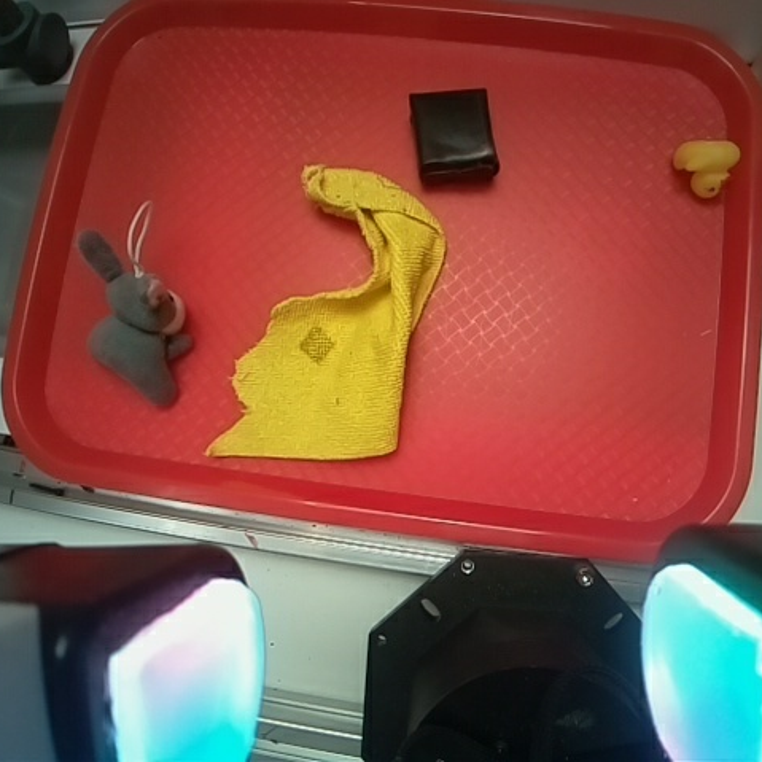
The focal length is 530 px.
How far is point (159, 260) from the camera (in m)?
0.287
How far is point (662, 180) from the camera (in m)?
0.288
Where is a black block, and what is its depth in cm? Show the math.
Position in the image: (452, 136)
Edges: (416, 143), (491, 132)
Apparent size = sqrt((491 - 416)^2 + (143 - 132)^2) = 76 px
Physical size: about 4.1 cm
Distance = focal length * physical size / apparent size = 530 * 4.1 / 76 = 28.6 cm
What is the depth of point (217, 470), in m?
0.274
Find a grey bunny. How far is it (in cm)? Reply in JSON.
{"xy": [136, 326], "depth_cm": 26.3}
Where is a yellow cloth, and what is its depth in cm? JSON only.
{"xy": [341, 341], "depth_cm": 27.0}
